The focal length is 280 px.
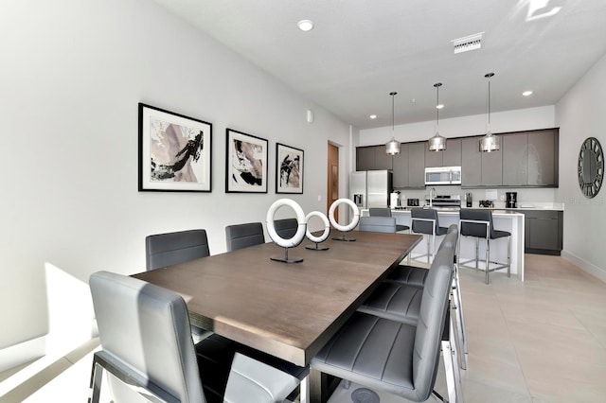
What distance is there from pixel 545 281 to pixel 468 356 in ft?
8.60

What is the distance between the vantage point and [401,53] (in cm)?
336

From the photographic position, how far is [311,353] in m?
0.70

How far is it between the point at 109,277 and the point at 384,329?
3.54ft

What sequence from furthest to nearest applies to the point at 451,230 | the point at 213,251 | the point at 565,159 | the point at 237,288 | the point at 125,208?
1. the point at 565,159
2. the point at 213,251
3. the point at 125,208
4. the point at 451,230
5. the point at 237,288

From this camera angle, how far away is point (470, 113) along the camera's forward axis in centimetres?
591

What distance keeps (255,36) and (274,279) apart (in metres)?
2.82

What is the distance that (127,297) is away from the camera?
2.35 feet

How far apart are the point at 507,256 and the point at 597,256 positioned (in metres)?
1.07

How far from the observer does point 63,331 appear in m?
2.01

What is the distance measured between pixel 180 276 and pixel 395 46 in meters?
3.29

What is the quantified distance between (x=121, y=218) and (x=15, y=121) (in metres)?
0.90

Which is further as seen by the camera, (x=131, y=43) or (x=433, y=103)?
(x=433, y=103)

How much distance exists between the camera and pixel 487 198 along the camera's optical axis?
5.98 metres

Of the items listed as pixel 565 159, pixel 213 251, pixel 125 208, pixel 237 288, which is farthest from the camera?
pixel 565 159

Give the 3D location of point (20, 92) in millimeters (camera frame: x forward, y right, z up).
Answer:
(1799, -1808, 700)

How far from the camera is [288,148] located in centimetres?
435

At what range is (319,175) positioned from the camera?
534 centimetres

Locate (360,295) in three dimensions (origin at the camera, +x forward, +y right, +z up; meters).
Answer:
(1.02, 0.21, -0.34)

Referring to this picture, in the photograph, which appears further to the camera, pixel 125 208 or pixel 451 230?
pixel 125 208

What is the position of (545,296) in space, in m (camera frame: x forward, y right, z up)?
(3.11, 2.69, -1.05)

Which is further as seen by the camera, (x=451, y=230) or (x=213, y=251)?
(x=213, y=251)

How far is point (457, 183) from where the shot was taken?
601cm
